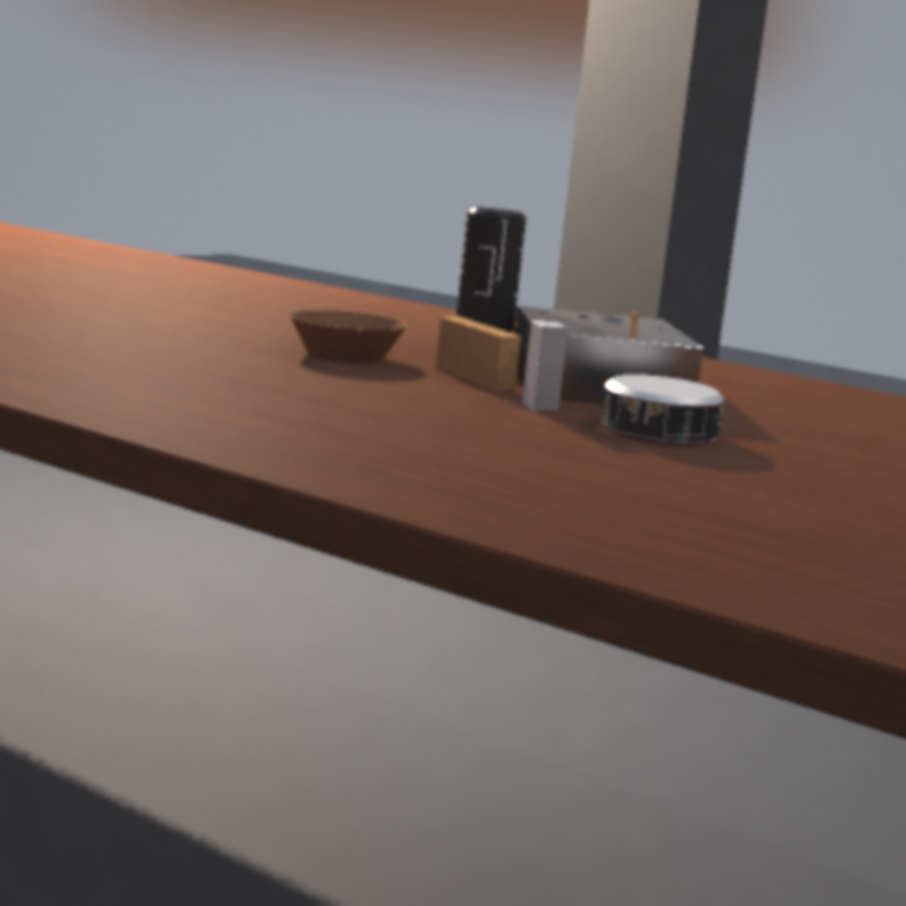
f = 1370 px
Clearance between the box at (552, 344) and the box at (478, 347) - 1.8 in
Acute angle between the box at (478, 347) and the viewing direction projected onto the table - 34 deg
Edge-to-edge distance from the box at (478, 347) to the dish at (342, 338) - 1.1 in
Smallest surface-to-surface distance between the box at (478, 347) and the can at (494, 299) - 1.7 in
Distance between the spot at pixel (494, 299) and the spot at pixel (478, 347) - 4.2 in
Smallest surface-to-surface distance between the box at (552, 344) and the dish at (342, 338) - 5.7 in
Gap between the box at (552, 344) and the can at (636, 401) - 1.5 in
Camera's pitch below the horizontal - 14 deg
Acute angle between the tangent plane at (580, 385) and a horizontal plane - 90 deg
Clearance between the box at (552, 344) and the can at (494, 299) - 6.5 in
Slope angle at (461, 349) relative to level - 90 deg
